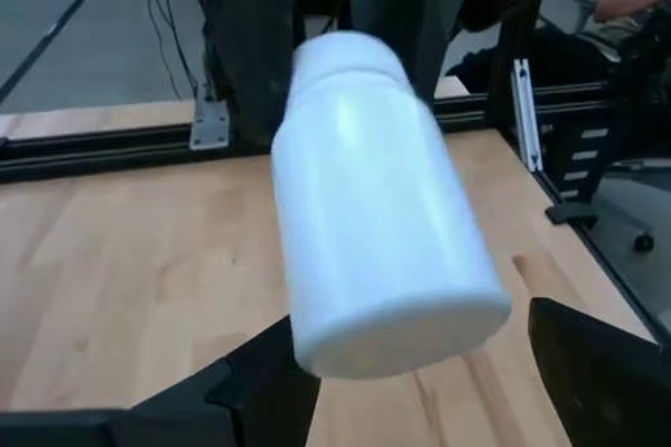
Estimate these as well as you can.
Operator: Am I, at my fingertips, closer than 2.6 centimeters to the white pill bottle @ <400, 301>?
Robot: no
